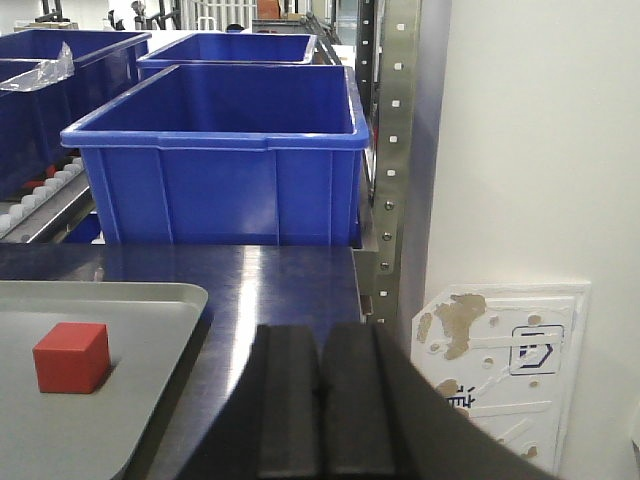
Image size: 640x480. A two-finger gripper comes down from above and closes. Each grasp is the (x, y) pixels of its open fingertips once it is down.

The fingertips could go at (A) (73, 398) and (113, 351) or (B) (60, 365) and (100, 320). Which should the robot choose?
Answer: A

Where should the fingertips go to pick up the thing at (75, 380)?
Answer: [[48, 408], [115, 343]]

